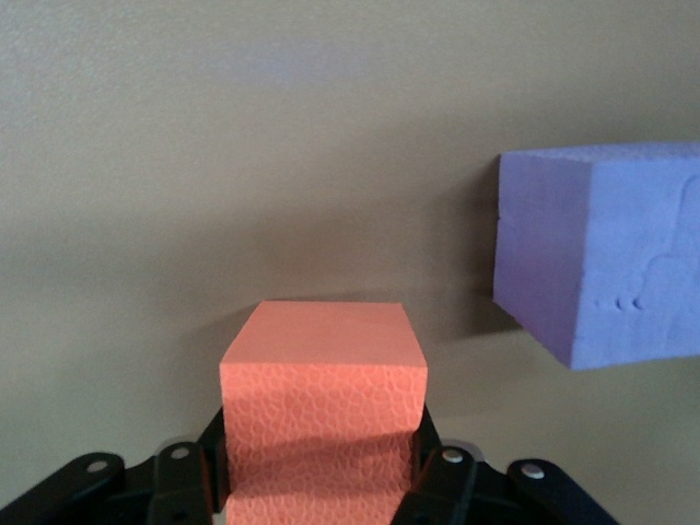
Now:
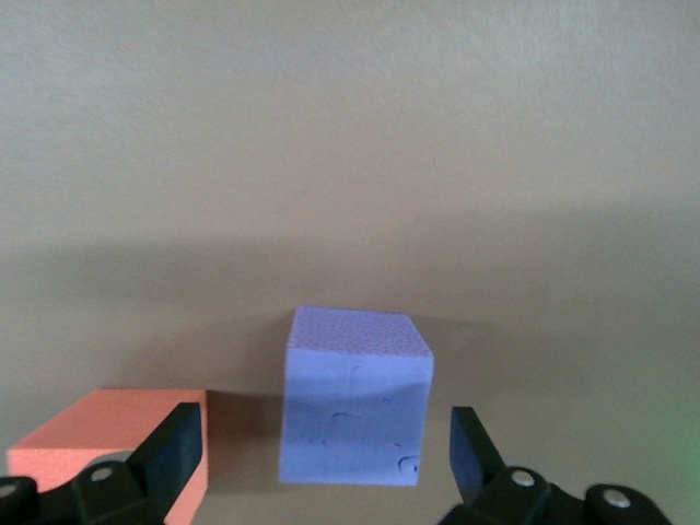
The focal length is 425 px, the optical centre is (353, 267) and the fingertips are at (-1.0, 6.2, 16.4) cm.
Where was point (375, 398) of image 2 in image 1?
out of view
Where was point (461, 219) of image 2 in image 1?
out of view
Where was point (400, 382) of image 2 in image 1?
out of view
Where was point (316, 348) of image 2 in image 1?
[630, 158]
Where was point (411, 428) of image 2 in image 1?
out of view
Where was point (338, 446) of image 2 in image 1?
[655, 306]
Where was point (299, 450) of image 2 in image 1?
[600, 320]
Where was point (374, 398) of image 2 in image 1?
out of view
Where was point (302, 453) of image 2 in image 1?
[604, 324]
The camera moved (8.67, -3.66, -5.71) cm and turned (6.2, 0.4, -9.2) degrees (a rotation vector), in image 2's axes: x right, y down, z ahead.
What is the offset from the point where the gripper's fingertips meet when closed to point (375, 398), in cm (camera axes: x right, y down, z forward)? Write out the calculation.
In image 1: out of view, so can't triangulate
Depth by eye ≈ 17.0 cm
Right of the camera = (x - centre x) · depth / focal length = (375 - 353) · 17.0 / 425 = 0.9 cm
Down from the camera = (y - centre y) · depth / focal length = (398 - 267) · 17.0 / 425 = 5.2 cm
Offset = (right, down, depth) - fingertips = (0.9, 5.2, 17.0) - (-1.0, 6.2, 16.4) = (1.9, -1.0, 0.6) cm
If I closed now, would that point be between the fingertips? maybe
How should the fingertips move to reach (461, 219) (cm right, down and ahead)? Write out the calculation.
In image 1: out of view, so can't triangulate
Depth by eye ≈ 21.0 cm
Right of the camera = (x - centre x) · depth / focal length = (461 - 353) · 21.0 / 425 = 5.3 cm
Down from the camera = (y - centre y) · depth / focal length = (219 - 267) · 21.0 / 425 = -2.4 cm
Offset = (right, down, depth) - fingertips = (5.3, -2.4, 21.0) - (-1.0, 6.2, 16.4) = (6.3, -8.6, 4.6) cm
If I closed now, would that point be between the fingertips? no
